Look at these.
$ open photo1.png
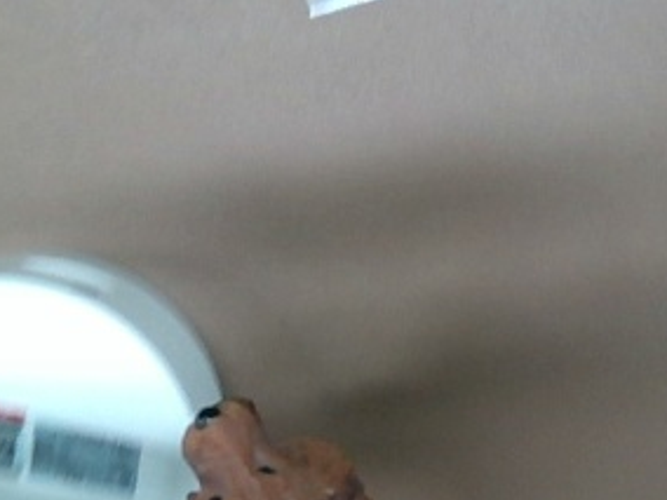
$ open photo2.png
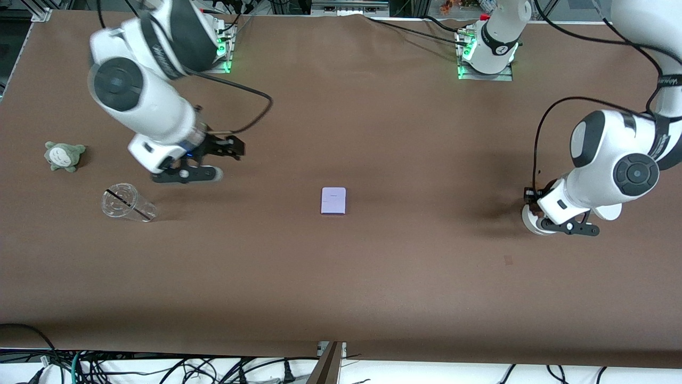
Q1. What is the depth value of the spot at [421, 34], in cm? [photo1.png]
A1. 27.8

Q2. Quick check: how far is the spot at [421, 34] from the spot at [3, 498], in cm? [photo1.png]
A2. 19.5

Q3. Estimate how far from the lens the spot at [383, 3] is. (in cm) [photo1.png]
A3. 27.7

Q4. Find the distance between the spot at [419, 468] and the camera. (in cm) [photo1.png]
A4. 30.6

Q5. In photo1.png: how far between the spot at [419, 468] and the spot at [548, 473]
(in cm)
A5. 4.4

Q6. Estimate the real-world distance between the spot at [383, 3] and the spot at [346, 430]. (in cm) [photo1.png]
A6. 13.8

